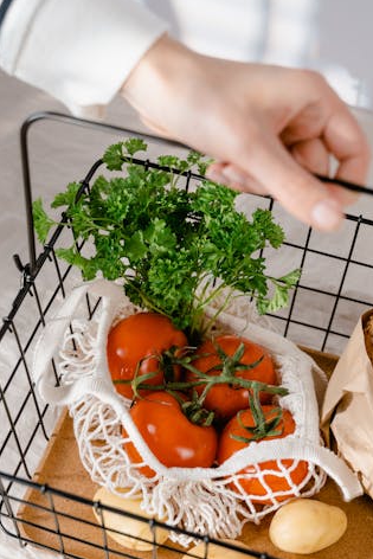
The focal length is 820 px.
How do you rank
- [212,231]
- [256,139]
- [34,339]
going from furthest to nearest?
1. [34,339]
2. [212,231]
3. [256,139]

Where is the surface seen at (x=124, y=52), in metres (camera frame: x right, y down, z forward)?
(-0.03, -0.12, 0.45)

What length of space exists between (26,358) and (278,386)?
0.84 ft

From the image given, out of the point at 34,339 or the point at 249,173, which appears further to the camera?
the point at 34,339

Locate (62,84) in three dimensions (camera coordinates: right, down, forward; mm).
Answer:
(-70, -110, 468)

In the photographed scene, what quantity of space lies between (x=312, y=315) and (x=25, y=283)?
1.08 ft

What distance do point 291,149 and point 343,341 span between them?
327 mm

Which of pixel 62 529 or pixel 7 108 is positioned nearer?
pixel 62 529

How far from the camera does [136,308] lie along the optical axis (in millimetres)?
694

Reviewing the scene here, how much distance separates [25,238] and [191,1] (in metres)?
0.43

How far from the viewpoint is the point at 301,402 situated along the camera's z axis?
0.62m

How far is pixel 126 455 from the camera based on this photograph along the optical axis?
617 millimetres

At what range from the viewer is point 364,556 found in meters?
0.62

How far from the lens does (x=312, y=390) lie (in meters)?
0.64

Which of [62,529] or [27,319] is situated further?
[27,319]

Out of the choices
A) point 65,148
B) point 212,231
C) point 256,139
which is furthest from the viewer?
point 65,148

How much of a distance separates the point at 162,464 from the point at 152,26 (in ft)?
1.01

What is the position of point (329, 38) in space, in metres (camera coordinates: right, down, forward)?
(0.18, -0.31, 1.06)

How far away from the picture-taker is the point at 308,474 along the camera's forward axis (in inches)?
24.2

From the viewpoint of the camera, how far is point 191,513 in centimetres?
61

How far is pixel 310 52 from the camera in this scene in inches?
42.8

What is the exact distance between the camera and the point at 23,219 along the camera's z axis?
902 mm

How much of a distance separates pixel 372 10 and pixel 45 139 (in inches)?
16.9
